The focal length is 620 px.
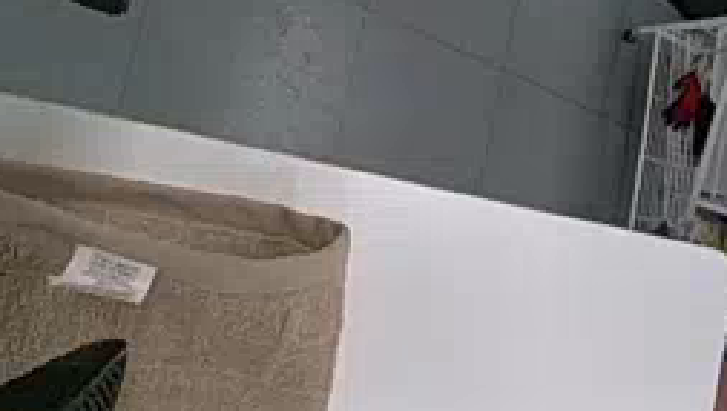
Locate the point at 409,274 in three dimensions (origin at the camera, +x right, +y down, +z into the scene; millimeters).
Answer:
(24, 35, 324)

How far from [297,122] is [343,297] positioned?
3.045 feet

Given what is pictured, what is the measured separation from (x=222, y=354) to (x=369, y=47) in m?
1.064

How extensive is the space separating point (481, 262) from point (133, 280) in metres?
0.190

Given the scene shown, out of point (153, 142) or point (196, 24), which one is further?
point (196, 24)

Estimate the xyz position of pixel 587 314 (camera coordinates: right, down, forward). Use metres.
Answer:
(0.148, 0.072, 0.410)

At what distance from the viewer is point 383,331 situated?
0.318 metres

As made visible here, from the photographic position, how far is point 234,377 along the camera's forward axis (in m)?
0.272

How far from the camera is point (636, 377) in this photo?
17.68 inches

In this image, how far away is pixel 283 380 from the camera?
282 mm

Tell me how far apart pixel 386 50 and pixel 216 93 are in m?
0.378

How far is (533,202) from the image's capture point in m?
1.565

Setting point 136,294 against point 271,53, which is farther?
point 271,53

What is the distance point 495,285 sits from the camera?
0.359 metres

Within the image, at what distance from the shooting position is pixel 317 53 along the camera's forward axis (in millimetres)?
1194

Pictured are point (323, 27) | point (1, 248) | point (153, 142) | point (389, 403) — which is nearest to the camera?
point (1, 248)

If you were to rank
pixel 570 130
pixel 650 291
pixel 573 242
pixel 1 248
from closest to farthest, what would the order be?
pixel 1 248
pixel 573 242
pixel 650 291
pixel 570 130

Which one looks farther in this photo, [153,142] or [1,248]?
[153,142]

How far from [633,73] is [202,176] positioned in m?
1.744

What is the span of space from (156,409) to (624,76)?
1739mm

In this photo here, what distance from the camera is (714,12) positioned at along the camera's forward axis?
186.2 cm

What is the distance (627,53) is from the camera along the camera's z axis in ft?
5.637

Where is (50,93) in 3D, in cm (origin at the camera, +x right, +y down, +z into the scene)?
(-48.0, -17.3, 95.5)
